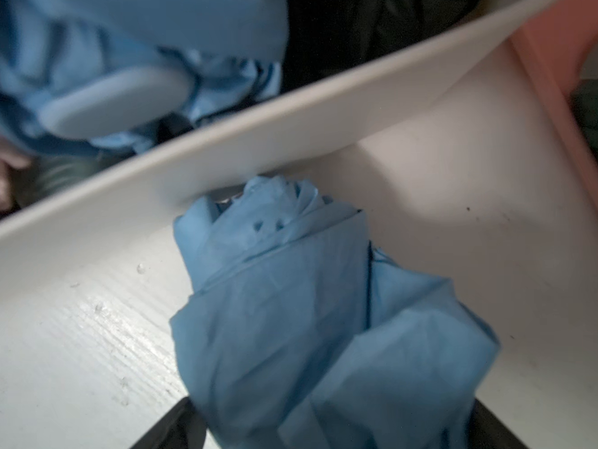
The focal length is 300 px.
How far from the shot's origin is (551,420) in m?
0.123

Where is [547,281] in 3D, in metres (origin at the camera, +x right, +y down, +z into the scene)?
(0.111, 0.024, 0.125)

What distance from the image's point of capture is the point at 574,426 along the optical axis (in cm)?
12.2

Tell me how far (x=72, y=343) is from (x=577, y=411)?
226 mm

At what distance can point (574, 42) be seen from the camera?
0.122 meters

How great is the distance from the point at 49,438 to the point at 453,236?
19.5cm

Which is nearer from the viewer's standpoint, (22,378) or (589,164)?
(589,164)

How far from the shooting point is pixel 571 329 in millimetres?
123

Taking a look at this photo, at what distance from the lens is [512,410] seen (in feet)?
0.407

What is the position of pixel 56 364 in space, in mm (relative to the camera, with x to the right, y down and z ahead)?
(-105, 57, 139)

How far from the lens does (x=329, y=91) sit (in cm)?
5.4

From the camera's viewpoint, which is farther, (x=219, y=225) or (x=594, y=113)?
(x=594, y=113)

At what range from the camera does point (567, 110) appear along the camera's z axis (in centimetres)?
11.6

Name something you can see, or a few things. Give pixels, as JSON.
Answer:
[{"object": "cream storage box", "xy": [219, 160]}, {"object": "folded blue umbrella", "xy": [314, 322]}]

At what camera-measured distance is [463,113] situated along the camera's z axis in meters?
0.129

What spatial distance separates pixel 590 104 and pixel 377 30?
94 millimetres
